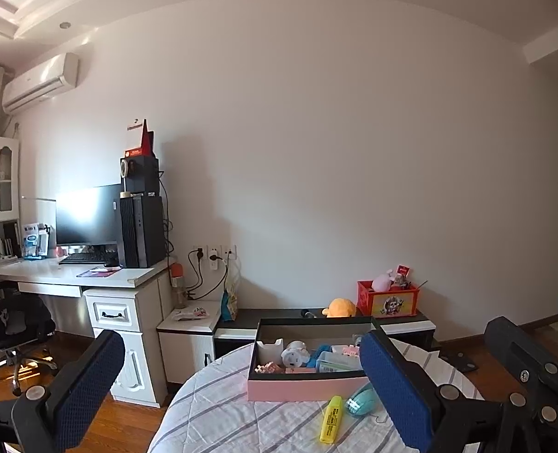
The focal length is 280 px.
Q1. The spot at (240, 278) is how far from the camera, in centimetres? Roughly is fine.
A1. Roughly 166 cm from the viewpoint.

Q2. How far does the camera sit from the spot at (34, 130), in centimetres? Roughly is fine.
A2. I'd estimate 158 cm.

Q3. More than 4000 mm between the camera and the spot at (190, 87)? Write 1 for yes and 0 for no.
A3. 0

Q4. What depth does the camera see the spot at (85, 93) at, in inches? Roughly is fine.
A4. 62 in from the camera.

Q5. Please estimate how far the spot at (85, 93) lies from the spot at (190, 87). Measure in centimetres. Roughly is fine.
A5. It's about 86 cm.

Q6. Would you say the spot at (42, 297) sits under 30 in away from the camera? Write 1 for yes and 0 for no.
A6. 0

